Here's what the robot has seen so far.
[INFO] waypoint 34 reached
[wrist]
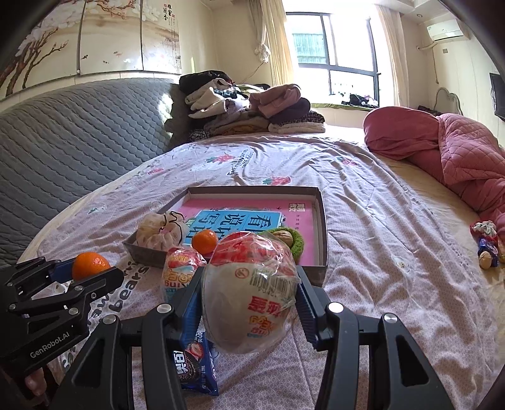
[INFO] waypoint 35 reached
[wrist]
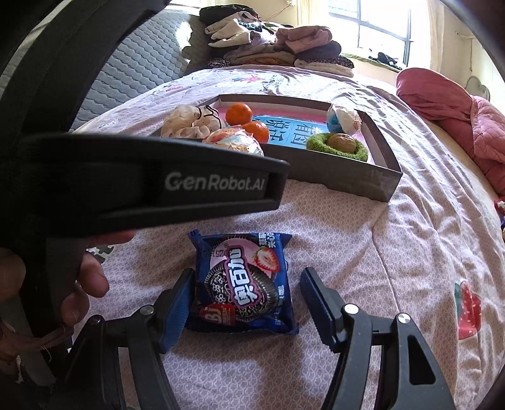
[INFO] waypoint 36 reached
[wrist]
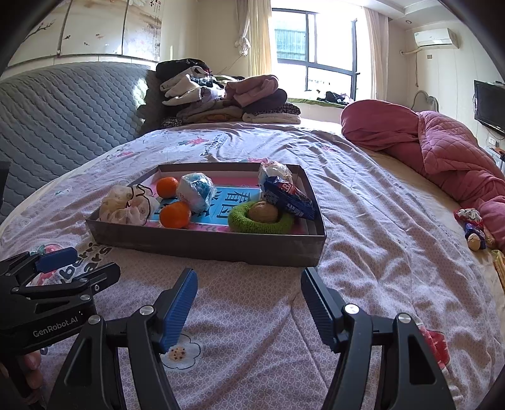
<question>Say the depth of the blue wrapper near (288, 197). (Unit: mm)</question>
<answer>The blue wrapper near (288, 197) sits about 208 mm away.</answer>
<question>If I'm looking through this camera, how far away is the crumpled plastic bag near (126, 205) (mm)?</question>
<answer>Estimated at 226 mm.</answer>
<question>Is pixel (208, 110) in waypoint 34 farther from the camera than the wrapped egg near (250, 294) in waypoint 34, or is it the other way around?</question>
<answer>Pixel (208, 110) in waypoint 34 is the more distant one.</answer>
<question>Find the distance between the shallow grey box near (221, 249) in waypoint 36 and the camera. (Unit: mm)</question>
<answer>182 mm or so.</answer>
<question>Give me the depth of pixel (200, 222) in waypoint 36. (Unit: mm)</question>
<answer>About 241 mm.</answer>
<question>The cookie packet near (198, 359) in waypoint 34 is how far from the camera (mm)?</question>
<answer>131 mm from the camera.</answer>
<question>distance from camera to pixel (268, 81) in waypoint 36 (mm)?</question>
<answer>Approximately 1002 mm.</answer>
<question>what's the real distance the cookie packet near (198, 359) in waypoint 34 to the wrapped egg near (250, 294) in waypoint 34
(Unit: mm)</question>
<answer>Around 112 mm, point to point.</answer>
